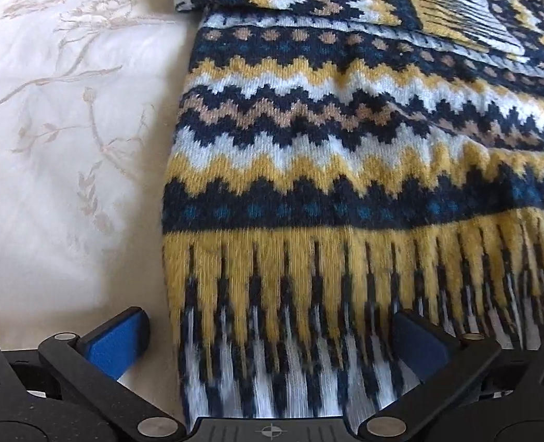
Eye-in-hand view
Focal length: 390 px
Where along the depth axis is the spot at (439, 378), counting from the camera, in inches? 2.9 in
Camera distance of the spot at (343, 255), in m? 0.133 m
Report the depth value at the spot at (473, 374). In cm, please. 7.3 cm
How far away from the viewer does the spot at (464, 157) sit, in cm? 15.9 cm
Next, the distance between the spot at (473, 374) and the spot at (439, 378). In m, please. 0.009 m
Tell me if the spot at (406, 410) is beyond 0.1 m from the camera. No
